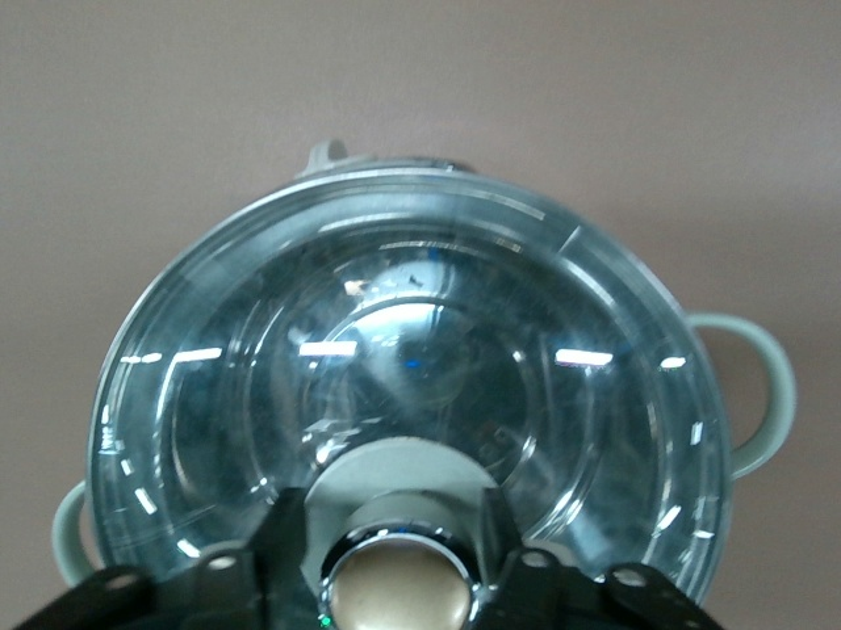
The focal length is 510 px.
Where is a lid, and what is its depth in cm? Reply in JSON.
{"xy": [427, 301], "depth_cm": 20.0}
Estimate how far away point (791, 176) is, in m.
0.297
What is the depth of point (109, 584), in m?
0.103
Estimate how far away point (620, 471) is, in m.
0.197
